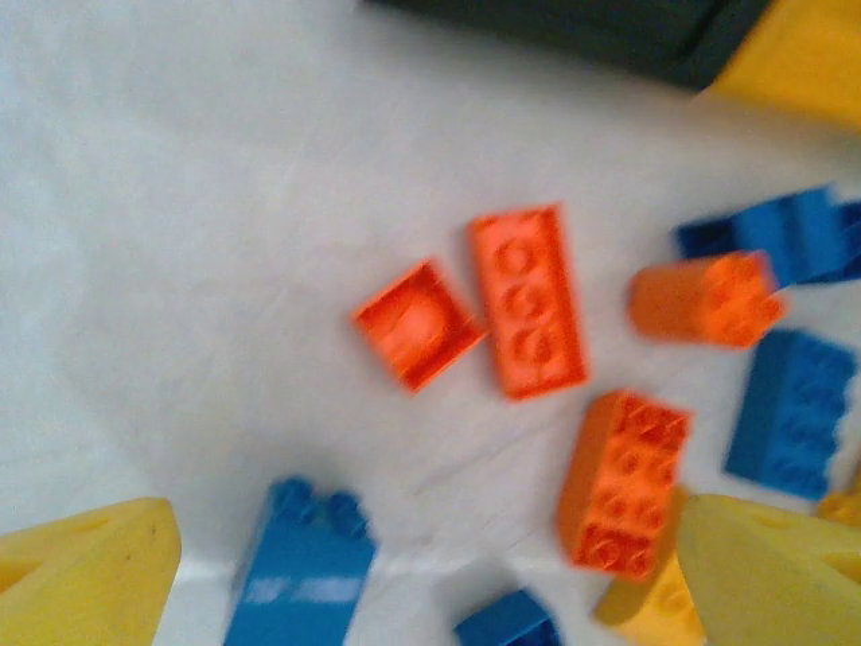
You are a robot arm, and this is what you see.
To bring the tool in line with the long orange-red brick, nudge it right.
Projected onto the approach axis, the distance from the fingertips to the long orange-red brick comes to 10.2 centimeters.
